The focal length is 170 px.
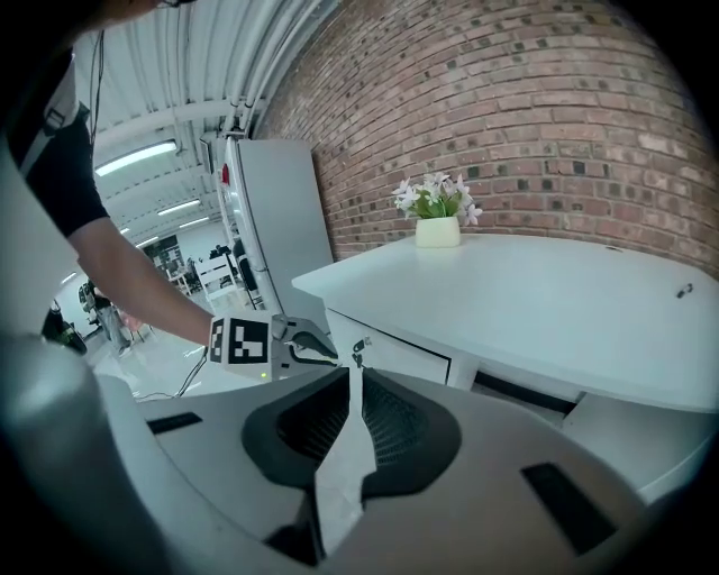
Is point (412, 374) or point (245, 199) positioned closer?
point (412, 374)

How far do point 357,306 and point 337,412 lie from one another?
0.461ft

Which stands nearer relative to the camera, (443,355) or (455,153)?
(443,355)

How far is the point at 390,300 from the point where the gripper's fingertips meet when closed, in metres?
0.13

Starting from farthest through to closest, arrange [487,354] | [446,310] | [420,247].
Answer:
[420,247] → [446,310] → [487,354]

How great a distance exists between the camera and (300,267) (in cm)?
117.5

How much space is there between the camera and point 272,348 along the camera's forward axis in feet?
0.75

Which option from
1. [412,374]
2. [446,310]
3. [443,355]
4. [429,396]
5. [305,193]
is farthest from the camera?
[305,193]

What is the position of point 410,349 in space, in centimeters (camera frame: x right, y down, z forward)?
(8.6, 10.5, 26.1)

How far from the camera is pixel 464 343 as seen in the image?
0.416 feet

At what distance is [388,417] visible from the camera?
79 millimetres

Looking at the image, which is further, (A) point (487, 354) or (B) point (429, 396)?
(A) point (487, 354)

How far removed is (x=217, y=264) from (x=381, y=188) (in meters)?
1.94

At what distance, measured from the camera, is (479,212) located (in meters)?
0.42

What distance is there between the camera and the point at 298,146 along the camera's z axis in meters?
0.99

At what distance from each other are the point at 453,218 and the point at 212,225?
23.968 ft

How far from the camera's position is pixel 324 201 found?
1271 millimetres

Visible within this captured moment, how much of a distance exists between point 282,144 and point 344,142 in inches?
17.06

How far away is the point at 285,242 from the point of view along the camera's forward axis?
3.524 feet

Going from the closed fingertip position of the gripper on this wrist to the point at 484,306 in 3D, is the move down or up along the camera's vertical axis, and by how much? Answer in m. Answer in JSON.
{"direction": "up", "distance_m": 0.030}

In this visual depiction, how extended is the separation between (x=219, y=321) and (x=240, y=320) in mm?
30

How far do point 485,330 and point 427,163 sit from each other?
2.533ft

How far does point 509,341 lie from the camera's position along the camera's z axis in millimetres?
112

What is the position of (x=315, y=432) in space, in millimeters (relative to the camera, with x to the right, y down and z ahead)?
(-21, 74, 68)

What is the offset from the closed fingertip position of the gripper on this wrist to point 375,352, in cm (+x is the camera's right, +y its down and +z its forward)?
(4.4, 8.3, 22.6)

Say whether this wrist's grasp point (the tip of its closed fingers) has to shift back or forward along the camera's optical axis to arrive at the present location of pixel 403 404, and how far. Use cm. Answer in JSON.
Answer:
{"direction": "back", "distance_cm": 3.9}

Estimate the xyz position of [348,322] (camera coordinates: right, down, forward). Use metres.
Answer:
(-0.020, 0.084, 0.374)
